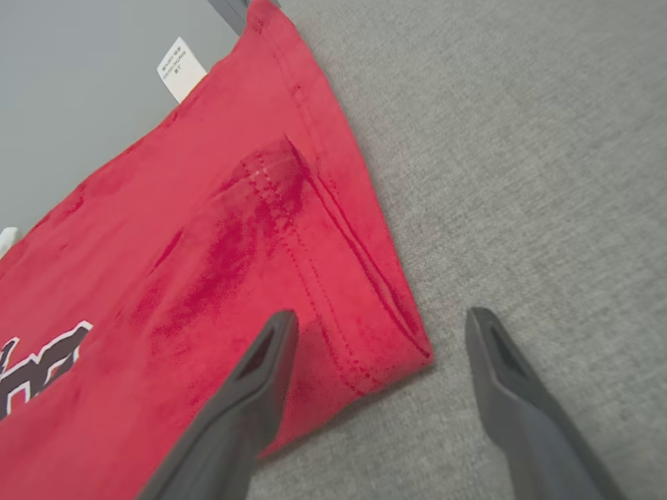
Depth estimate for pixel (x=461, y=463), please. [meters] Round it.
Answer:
0.08m
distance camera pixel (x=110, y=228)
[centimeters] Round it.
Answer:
24cm
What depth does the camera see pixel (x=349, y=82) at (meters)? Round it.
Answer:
0.17m
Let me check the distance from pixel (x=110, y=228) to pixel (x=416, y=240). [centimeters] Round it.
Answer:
19cm
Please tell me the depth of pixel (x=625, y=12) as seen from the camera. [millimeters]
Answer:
103mm
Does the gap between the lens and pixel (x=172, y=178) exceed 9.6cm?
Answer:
yes
